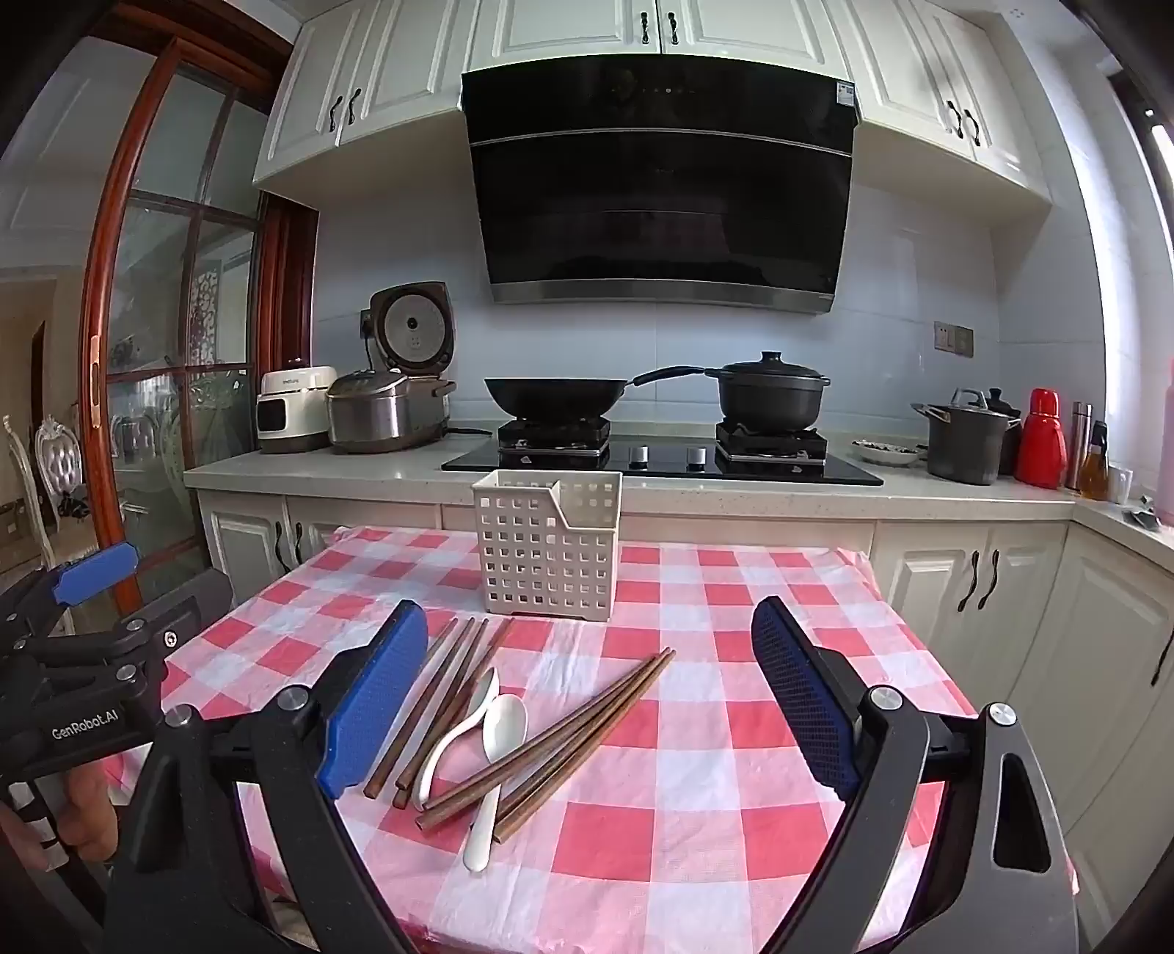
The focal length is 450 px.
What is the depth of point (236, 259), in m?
1.052
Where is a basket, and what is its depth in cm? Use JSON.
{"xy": [548, 528], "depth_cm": 45.4}
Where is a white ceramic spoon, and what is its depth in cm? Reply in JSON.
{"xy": [503, 730], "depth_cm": 29.8}
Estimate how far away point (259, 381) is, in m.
1.209
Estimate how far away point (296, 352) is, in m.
1.283
